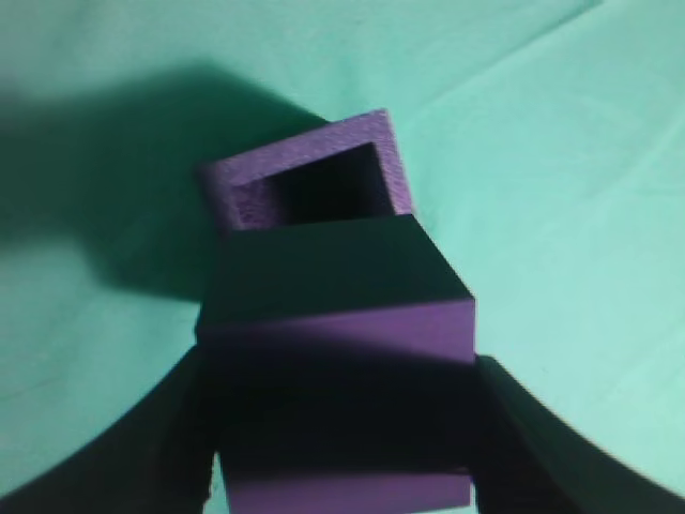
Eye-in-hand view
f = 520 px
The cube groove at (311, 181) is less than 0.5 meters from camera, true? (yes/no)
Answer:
yes
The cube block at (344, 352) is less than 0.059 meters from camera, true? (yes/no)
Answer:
no
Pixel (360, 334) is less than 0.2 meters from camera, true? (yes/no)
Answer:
yes
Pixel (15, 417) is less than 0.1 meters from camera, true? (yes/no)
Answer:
no
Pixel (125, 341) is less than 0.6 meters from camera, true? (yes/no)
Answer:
yes
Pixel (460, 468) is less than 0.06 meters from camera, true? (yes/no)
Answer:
no
